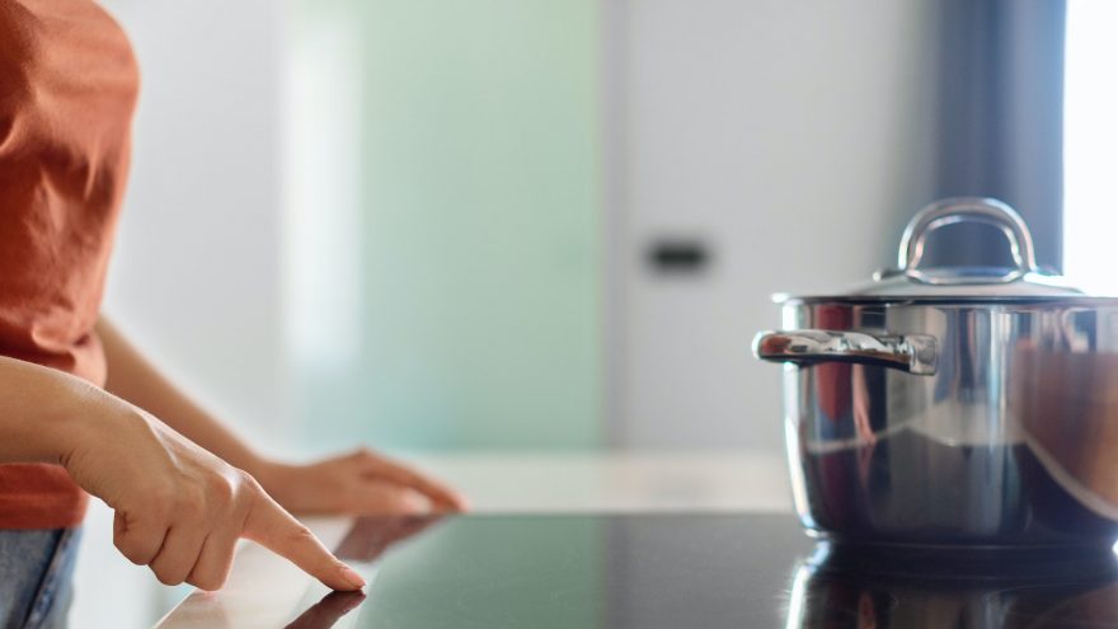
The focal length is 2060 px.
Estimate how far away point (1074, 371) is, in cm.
111.1
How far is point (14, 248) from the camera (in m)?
1.286
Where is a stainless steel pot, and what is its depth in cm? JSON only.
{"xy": [966, 398], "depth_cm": 109.8}
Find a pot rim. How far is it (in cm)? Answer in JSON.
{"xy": [959, 300], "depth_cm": 109.4}
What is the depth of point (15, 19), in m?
1.218
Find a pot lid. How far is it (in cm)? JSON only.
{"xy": [958, 276], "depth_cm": 116.9}
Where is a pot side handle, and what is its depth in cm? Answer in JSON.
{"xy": [850, 348], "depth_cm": 110.3}
